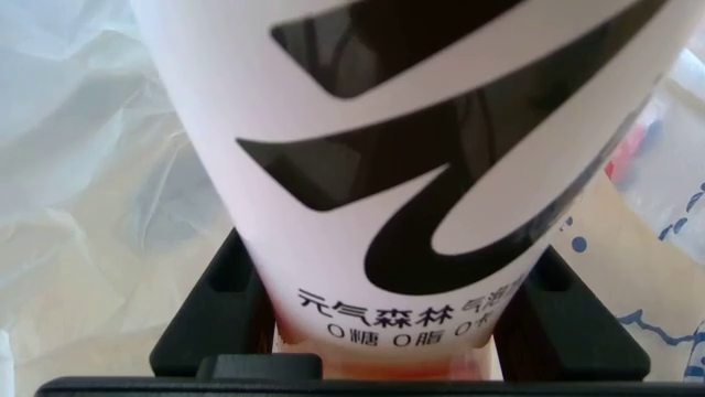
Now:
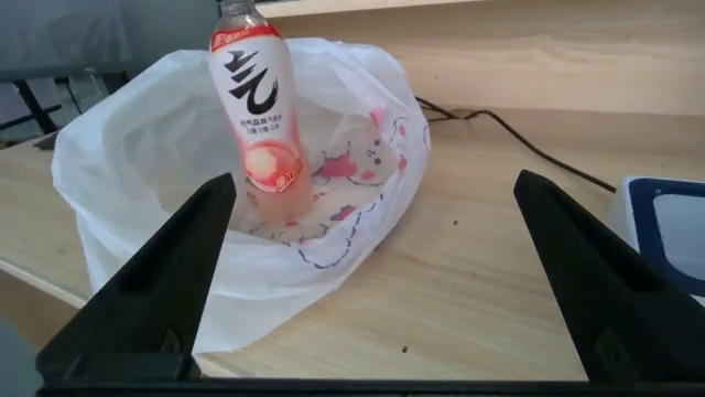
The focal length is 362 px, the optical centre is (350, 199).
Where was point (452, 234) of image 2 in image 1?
out of view
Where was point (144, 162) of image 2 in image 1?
out of view
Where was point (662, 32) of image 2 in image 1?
out of view
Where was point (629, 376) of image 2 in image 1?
on the gripper
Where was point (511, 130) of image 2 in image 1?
out of view
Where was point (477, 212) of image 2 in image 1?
out of view
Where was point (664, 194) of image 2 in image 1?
out of view
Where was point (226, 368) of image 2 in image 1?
out of view
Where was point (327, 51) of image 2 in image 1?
out of view
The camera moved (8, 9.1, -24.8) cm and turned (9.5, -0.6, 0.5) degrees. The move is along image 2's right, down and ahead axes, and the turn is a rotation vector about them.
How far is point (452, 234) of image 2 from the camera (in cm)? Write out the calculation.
In image 1: out of view, so can't triangulate
Estimated depth: about 31.4 cm
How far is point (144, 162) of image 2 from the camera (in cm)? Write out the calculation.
In image 1: out of view, so can't triangulate
Estimated depth: about 32.3 cm
